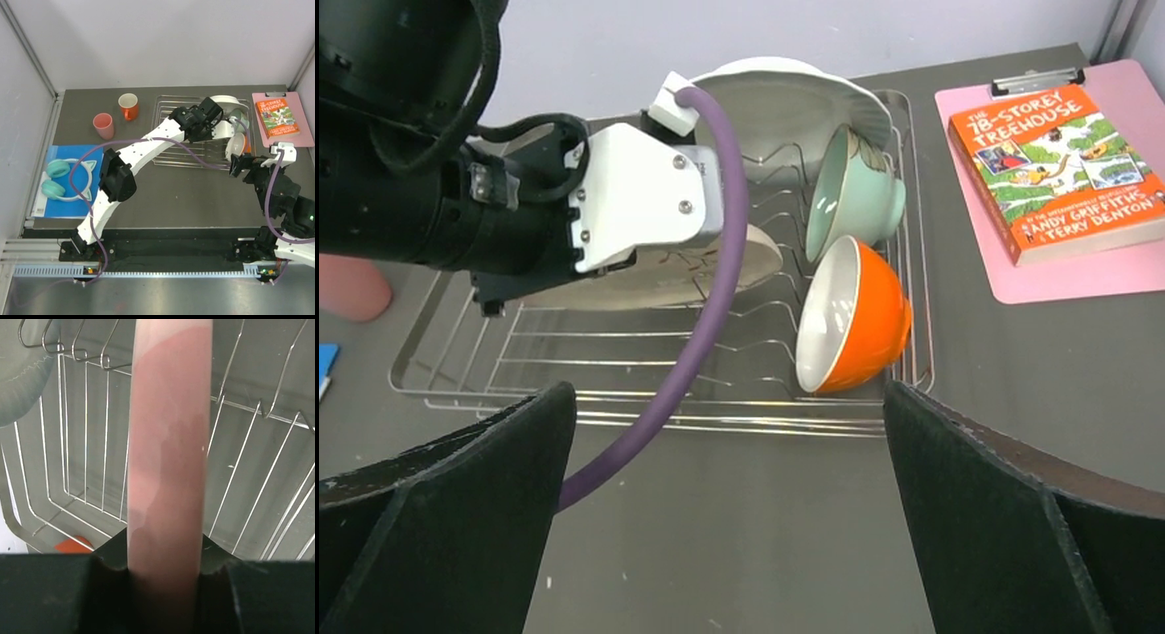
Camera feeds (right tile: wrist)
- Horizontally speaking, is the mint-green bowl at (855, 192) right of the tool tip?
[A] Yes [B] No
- A
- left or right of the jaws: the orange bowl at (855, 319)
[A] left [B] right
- B
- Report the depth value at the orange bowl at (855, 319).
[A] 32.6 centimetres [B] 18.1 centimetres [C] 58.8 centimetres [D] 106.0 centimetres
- A
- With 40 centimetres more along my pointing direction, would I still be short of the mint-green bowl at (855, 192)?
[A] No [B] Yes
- A
